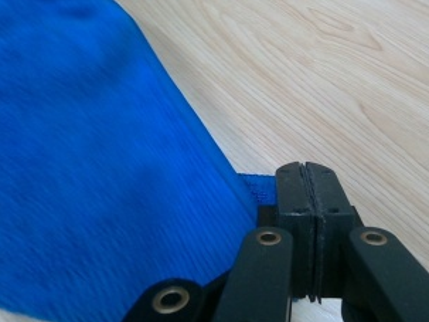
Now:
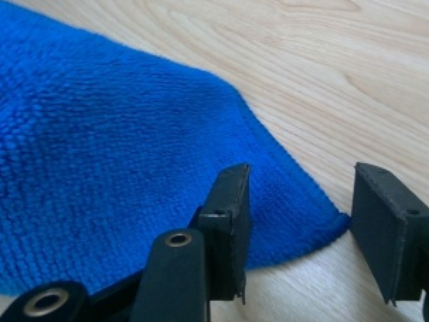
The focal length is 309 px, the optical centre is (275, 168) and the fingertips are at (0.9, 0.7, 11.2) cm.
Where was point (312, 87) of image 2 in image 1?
[332, 108]
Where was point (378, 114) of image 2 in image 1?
[380, 142]
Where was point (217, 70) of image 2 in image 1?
[256, 76]
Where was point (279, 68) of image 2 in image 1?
[308, 87]
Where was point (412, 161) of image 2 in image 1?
[398, 184]
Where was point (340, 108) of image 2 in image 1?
[351, 131]
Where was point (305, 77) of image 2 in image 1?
[327, 99]
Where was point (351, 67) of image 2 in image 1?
[366, 98]
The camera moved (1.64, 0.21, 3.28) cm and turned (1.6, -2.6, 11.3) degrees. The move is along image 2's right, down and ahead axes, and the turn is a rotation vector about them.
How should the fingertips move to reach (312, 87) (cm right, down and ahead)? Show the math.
Same point in image 1: (332, 108)
Lens distortion: small
Corrected for the turn = (332, 108) rotated by (-1.6, 2.6, -11.3) degrees = (334, 105)
Parallax in x = 334 - 312 = 22 px
Pixels from centre = 334 - 275 = 59 px
Depth = (focal length × move right - pixels from centre × move ahead) / parallax = (309 × 1.64 - 59 × 3.28) / 22 = (506.76 - 193.52) / 22 = 313.24 / 22 = 14.2 cm
Right of the camera = (x - centre x) × depth / focal length = (312 - 275) × 14.2 / 309 = 1.7 cm
Down from the camera = (y - centre y) × depth / focal length = (87 - 168) × 14.2 / 309 = -3.7 cm
Offset = (right, down, depth) - fingertips = (1.7, -3.7, 14.2) - (0.9, 0.7, 11.2) = (0.8, -4.4, 3.0) cm
Between the fingers? no
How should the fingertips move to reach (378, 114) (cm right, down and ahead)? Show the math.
Same point in image 1: (380, 142)
Lens distortion: small
Corrected for the turn = (380, 142) rotated by (-1.6, 2.6, -11.3) degrees = (389, 129)
Parallax in y = 129 - 114 = 15 px
Pixels from centre = 129 - 168 = -39 px
Depth = (focal length × move down - pixels from centre × move ahead) / parallax = (309 × 0.21 - (-39) × 3.28) / 15 = (64.89 - (-127.92)) / 15 = 192.81 / 15 = 12.9 cm
Right of the camera = (x - centre x) × depth / focal length = (378 - 275) × 12.9 / 309 = 4.3 cm
Down from the camera = (y - centre y) × depth / focal length = (114 - 168) × 12.9 / 309 = -2.3 cm
Offset = (right, down, depth) - fingertips = (4.3, -2.3, 12.9) - (0.9, 0.7, 11.2) = (3.4, -3.0, 1.7) cm
Between the fingers? no
